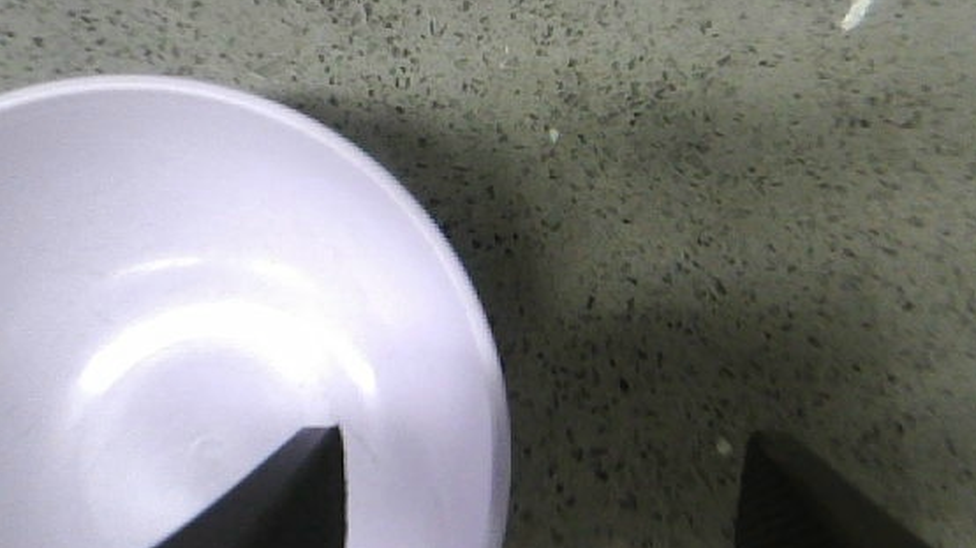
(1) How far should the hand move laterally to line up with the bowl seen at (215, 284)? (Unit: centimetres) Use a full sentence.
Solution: Relative to the jaws, the side-to-side position of the bowl seen at (215, 284) is 7.4 cm to the left.
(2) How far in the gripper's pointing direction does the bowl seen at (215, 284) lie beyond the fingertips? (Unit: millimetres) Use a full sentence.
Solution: The approach depth from the fingertips to the bowl seen at (215, 284) is about 80 mm.
